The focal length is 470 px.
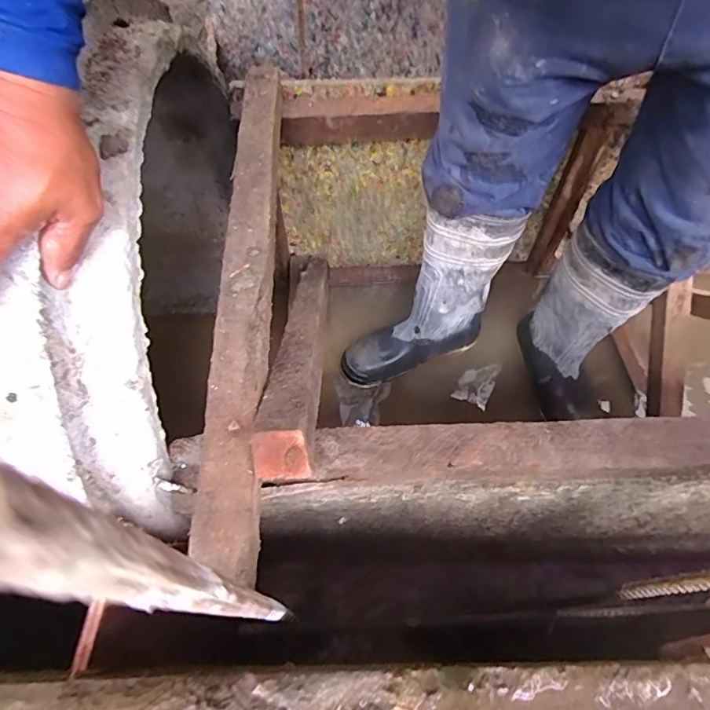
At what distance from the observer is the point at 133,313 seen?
371mm

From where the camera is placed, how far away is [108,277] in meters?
0.360

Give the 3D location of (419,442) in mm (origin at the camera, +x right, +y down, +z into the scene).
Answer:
(57, 77, 416)

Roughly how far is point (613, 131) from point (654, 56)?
1.163 feet

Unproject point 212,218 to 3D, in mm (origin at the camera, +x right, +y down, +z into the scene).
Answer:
(-284, -272, 940)

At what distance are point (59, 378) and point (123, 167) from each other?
169mm

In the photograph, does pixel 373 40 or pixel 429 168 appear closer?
pixel 429 168

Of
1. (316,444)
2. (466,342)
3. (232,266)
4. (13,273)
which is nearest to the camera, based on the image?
(13,273)

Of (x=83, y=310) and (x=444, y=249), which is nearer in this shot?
(x=83, y=310)

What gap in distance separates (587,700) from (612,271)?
0.559m

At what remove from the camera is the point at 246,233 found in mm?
500

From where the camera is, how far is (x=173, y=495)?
1.419ft

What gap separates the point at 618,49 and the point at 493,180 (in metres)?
0.217

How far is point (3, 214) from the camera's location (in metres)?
0.280

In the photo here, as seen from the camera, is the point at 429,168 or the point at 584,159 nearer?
the point at 429,168

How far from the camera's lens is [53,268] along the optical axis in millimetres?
326

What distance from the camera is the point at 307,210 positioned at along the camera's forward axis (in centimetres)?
92.5

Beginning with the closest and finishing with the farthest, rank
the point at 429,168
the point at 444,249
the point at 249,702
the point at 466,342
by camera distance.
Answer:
the point at 249,702 < the point at 429,168 < the point at 444,249 < the point at 466,342

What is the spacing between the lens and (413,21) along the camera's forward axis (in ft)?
2.605

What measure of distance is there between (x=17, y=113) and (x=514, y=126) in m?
0.478

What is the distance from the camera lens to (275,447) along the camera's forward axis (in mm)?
352

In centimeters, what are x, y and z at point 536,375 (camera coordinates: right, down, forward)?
(34.8, 4.0, 90.2)

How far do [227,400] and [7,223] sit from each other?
190 millimetres
